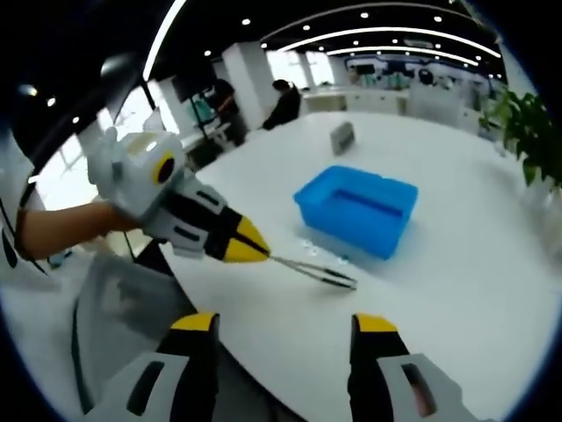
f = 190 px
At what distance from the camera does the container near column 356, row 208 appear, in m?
Around 0.307 m
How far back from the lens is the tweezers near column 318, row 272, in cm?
Around 24.2 cm
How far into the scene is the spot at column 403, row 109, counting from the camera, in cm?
Around 184.1 cm
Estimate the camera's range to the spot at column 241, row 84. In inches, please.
Around 109.1 in
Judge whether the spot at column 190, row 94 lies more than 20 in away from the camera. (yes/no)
Yes
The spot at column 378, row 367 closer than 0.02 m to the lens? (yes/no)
No
